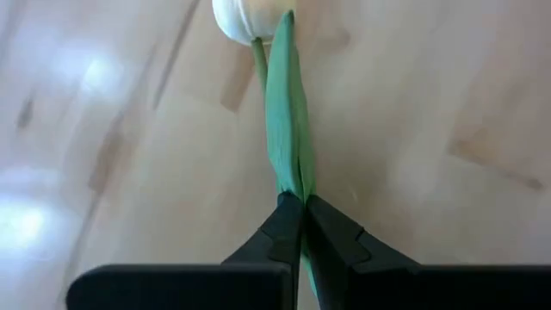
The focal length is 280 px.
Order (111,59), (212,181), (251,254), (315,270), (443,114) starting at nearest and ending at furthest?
(251,254), (315,270), (443,114), (212,181), (111,59)

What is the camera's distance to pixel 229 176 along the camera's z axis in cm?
12.8

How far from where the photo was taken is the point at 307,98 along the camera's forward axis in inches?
4.81

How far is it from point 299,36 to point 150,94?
81mm

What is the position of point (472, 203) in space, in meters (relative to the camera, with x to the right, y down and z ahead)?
(0.072, 0.017, 0.103)

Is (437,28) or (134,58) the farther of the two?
(134,58)

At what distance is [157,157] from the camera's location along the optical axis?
0.139 metres

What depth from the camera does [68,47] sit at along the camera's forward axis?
0.532 ft

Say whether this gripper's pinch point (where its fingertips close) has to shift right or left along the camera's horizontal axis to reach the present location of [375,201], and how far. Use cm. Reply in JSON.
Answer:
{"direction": "right", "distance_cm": 2.9}

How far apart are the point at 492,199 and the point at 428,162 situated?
25 millimetres

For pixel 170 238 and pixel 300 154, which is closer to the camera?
pixel 300 154

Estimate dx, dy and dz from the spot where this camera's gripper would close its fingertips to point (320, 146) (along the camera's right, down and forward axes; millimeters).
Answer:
(8, -24, 9)

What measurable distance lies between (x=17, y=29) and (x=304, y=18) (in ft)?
0.598

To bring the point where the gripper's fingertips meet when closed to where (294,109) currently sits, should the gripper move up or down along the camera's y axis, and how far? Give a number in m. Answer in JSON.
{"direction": "up", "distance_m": 0.038}

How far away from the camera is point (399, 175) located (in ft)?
0.360

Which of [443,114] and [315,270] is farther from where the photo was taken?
[443,114]

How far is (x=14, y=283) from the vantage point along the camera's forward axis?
5.93 inches

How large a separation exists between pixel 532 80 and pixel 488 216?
54mm

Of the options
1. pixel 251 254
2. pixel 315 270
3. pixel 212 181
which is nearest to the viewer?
pixel 251 254

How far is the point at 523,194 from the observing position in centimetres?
9.9

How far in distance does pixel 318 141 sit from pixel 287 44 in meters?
0.043

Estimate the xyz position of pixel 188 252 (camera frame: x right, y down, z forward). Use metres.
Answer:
(-0.042, 0.044, 0.128)

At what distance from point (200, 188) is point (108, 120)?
67 mm

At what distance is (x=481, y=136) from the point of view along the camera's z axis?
105mm

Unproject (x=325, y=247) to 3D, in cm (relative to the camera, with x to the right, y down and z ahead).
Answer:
(1.3, 2.5, 7.6)

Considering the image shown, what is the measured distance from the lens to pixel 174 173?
5.31 inches

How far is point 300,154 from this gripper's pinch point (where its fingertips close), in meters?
0.020
